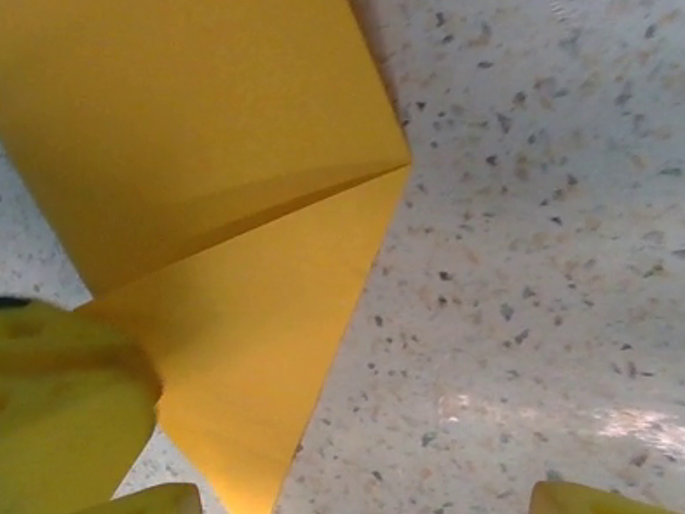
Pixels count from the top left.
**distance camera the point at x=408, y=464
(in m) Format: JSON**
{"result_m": 0.155}

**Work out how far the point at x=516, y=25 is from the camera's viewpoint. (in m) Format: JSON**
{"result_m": 0.112}

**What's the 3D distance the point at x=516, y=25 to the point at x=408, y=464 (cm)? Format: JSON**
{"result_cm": 9.7}

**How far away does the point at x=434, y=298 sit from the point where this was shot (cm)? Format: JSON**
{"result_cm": 13.8}

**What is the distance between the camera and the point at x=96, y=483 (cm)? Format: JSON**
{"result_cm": 13.1}

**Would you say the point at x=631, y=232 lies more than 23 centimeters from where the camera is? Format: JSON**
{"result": false}

